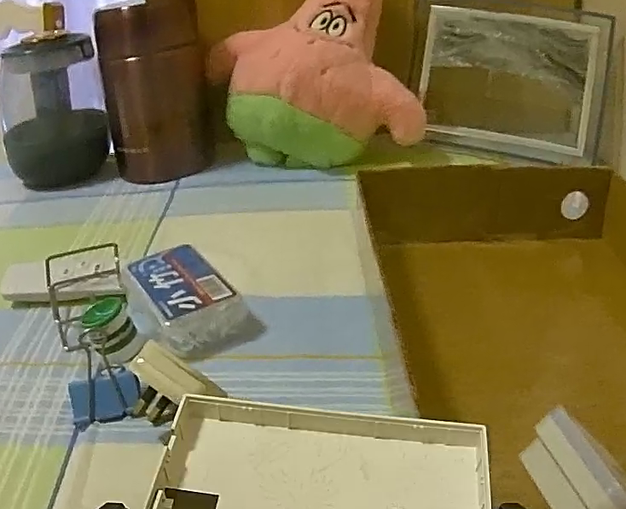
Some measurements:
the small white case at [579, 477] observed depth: 215 mm
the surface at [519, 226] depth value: 492 mm
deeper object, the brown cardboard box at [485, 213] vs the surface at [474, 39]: the surface at [474, 39]
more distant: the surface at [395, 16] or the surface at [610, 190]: the surface at [395, 16]
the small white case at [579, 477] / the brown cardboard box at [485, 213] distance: 298 mm
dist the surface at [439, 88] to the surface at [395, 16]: 99 mm
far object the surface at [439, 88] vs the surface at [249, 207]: the surface at [439, 88]
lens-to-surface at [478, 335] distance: 387 mm
